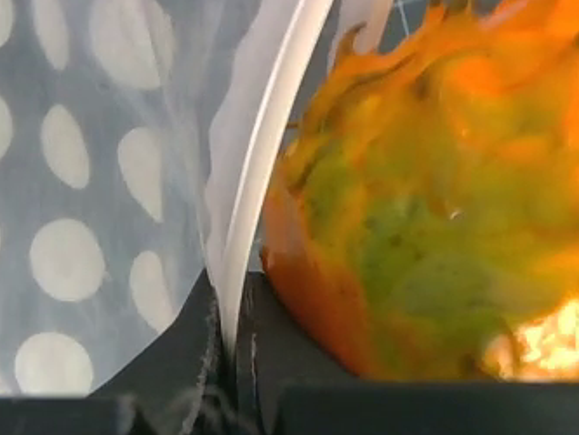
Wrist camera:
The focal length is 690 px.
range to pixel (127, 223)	11.5 in
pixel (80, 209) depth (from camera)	11.7 in
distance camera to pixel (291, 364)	3.6 in
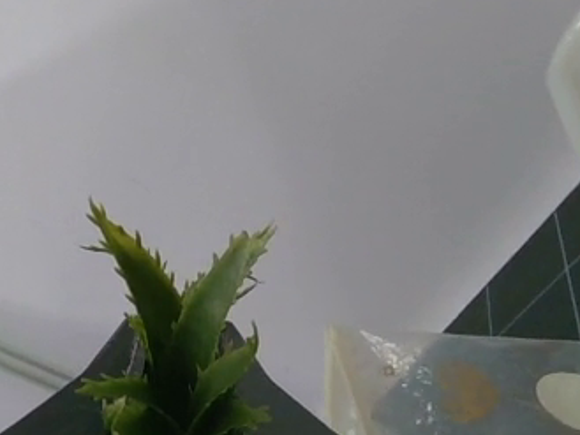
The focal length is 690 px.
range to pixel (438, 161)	26.8 in
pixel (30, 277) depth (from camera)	34.1 in
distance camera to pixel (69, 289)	34.2 in
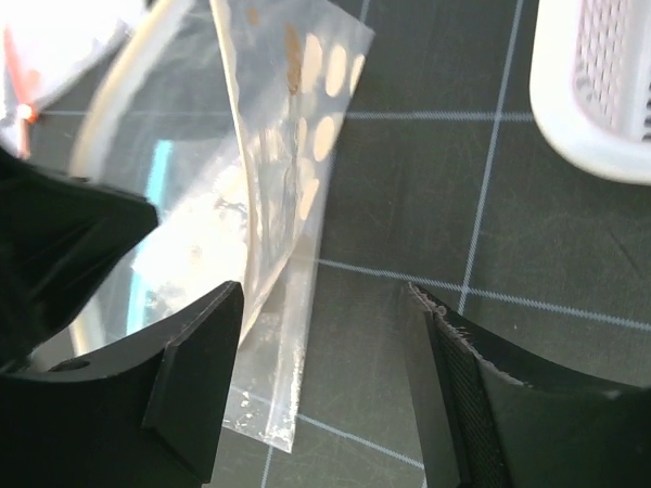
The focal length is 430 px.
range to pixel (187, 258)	14.2 in
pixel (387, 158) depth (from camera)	11.3 in
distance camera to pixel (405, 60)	11.5 in
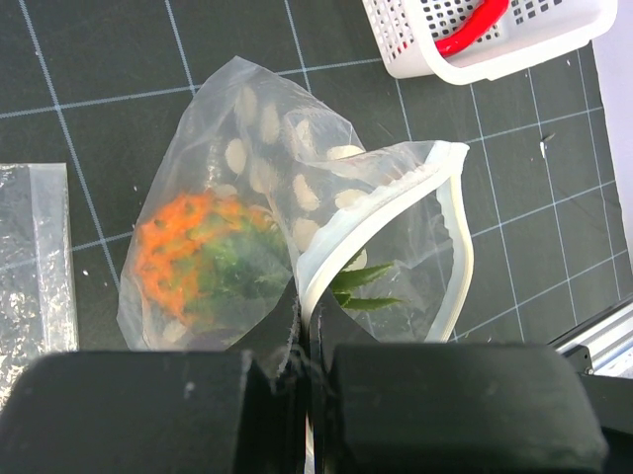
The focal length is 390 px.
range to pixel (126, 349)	12.4 in
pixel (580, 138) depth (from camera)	21.1 in
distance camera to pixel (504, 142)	18.9 in
